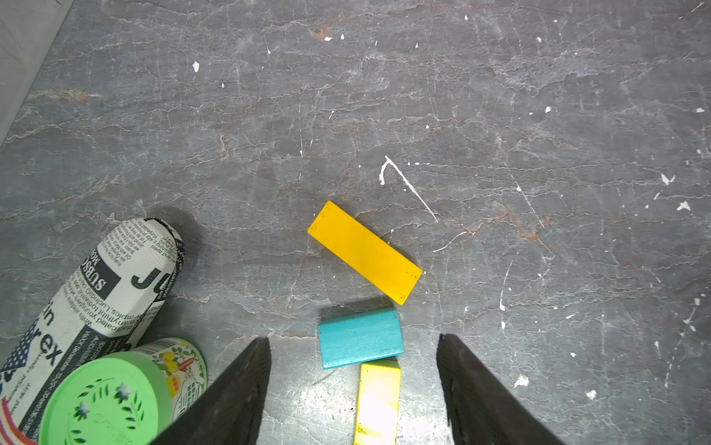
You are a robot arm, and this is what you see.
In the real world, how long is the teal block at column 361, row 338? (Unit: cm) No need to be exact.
6 cm
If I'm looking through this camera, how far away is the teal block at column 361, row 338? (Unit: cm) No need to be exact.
19 cm
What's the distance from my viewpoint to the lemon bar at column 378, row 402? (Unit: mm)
178 mm
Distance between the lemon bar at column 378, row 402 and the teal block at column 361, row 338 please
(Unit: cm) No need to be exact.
4 cm
